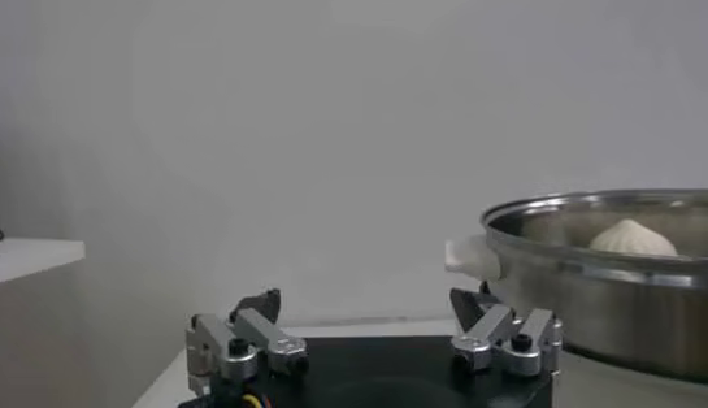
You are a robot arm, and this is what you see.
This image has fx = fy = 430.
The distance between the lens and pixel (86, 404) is 795 mm.
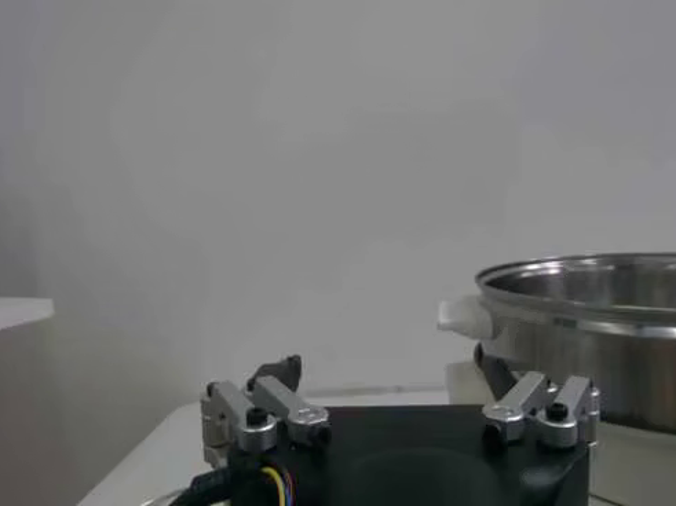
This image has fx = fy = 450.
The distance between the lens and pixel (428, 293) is 701 mm.
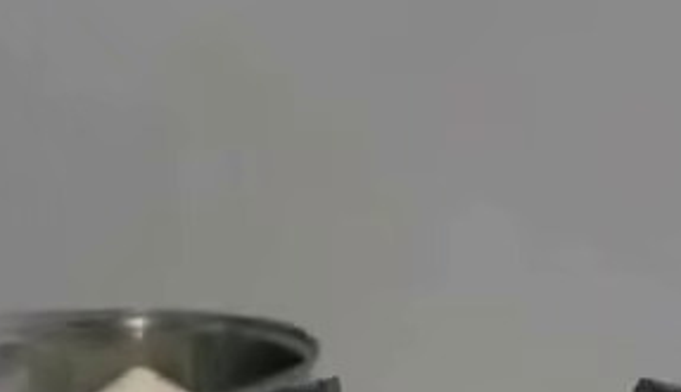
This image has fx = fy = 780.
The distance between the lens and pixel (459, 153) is 624 mm.
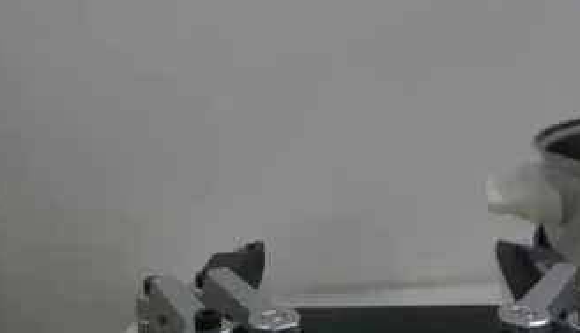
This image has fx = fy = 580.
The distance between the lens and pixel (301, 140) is 714 mm.
